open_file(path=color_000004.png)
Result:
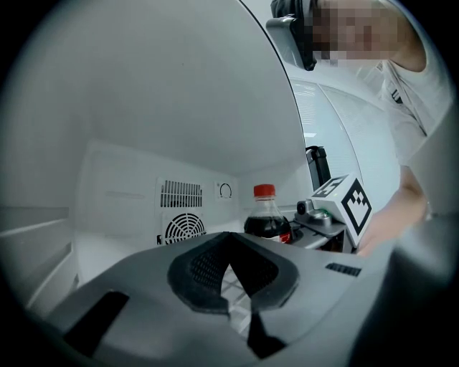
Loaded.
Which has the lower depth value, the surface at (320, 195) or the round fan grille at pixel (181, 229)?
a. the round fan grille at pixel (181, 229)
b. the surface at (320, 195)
b
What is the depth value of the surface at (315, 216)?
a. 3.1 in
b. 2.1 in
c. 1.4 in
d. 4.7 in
d
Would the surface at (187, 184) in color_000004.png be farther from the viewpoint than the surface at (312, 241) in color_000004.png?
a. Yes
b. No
a
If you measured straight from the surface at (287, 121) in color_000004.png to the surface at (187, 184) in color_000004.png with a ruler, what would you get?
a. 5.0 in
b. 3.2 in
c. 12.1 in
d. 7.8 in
d
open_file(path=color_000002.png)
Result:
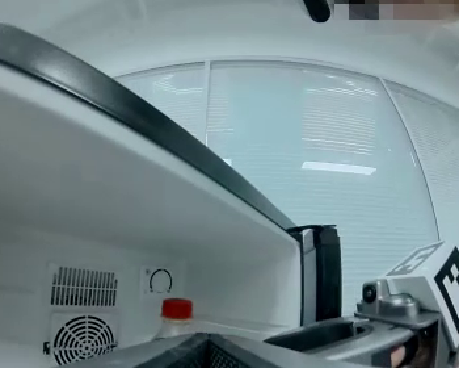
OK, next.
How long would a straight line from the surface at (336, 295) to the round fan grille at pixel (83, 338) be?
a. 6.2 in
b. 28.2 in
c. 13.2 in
c
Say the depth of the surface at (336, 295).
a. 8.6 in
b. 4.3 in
a
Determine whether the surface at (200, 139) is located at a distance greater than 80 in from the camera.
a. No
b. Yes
a
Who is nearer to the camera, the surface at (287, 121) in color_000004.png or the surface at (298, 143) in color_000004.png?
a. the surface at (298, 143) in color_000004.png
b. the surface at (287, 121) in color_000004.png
b
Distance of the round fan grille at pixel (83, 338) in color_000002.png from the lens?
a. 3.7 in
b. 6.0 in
b
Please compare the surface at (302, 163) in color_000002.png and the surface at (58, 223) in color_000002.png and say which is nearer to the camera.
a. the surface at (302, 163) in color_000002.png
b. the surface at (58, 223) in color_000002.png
b
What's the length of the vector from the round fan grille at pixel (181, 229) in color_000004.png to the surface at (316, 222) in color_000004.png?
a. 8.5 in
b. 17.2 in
a
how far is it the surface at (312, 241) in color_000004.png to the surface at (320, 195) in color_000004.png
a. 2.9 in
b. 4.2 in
a
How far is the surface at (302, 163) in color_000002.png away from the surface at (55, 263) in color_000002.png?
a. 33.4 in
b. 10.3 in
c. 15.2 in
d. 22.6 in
a
